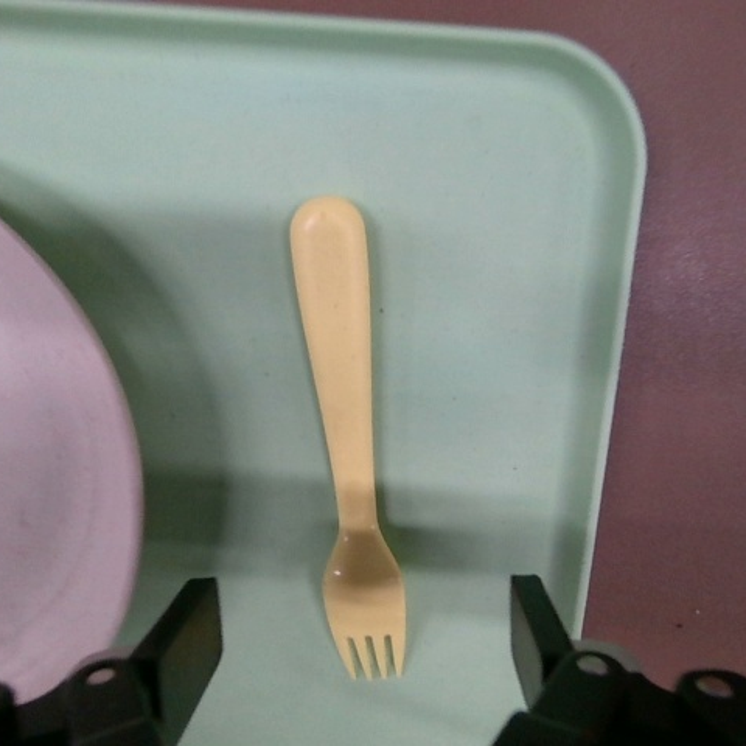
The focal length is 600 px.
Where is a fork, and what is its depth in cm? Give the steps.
Pixel: (361, 583)
Edges: (327, 198), (372, 676)
Apparent span = sqrt((372 - 327)**2 + (676 - 198)**2) = 480 px
Physical span ~ 15.3 cm
Distance = focal length * physical span / apparent span = 600 * 15.3 / 480 = 19.1 cm
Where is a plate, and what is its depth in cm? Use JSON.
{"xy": [22, 496], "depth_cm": 19.1}
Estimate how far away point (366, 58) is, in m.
0.169
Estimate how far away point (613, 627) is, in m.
0.202
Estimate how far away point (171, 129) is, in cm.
17.3
